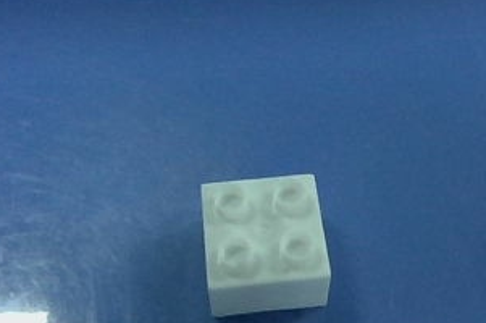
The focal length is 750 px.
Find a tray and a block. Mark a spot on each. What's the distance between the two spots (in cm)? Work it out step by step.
Tray: pixel (68, 44), depth ≈ 25.9 cm
Block: pixel (262, 223), depth ≈ 20.0 cm
Difference in the image plane ≈ 9.0 cm
Depth difference = 25.9 − 20.0 = 5.9 cm
Distance = √(difference in the image plane² + depth difference²) = √(9.0² + 5.9²) = 10.8 cm
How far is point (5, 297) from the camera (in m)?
0.206
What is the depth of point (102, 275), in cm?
21.1
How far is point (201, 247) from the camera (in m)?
0.217
